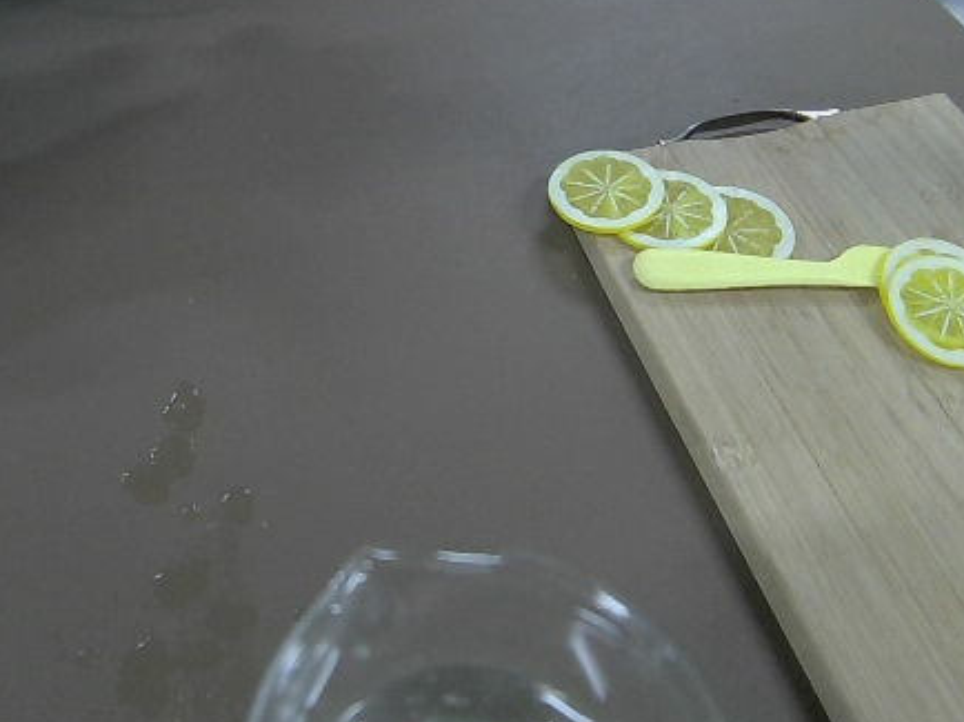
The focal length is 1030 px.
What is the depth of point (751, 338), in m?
0.471
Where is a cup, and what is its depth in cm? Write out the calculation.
Location: (487, 669)
Endpoints: (269, 667), (689, 667)
Span in the image = 689 - 269 = 420 px
Physical span ≈ 15.9 cm
Distance from the camera = focal length · physical span / span in the image = 1030 · 15.9 / 420 = 39.0 cm
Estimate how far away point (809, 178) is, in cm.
53.9
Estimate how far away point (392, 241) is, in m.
0.535
